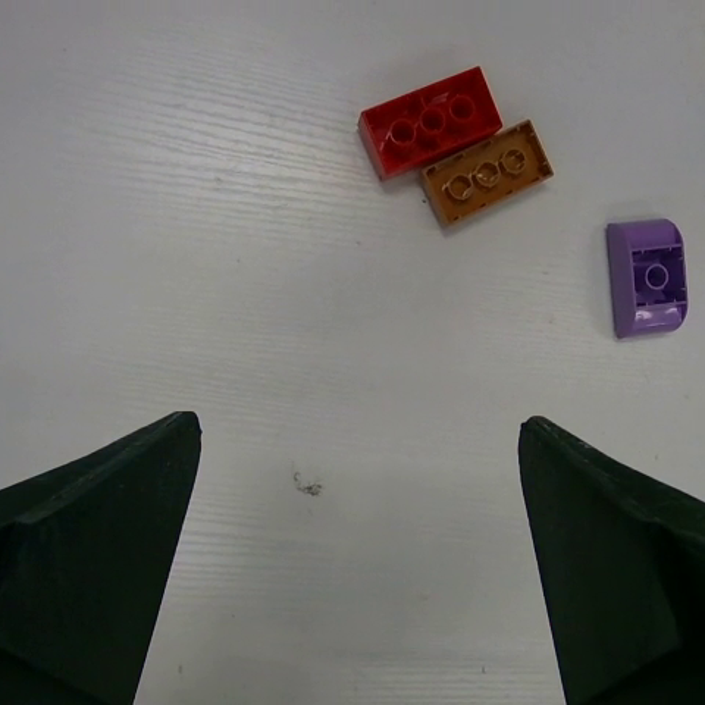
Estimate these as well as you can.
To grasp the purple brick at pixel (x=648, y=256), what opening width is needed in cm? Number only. 3.7
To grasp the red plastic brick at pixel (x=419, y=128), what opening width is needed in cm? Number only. 3.4
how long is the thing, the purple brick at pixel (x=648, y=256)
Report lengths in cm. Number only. 5.8
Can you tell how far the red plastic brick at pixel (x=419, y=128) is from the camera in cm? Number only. 27.4
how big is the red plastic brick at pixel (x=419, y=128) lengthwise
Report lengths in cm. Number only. 6.5
